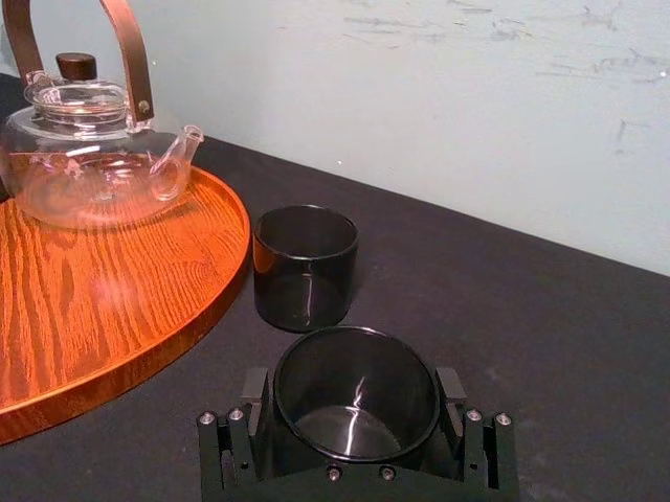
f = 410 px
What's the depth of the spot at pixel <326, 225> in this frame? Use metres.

0.286 meters.

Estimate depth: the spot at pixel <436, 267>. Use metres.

0.342 meters.

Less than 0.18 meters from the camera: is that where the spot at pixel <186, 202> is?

No.

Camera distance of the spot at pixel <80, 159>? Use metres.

0.301 meters.

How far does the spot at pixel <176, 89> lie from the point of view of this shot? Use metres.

0.556 meters.

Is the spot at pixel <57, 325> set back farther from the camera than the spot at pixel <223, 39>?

No.

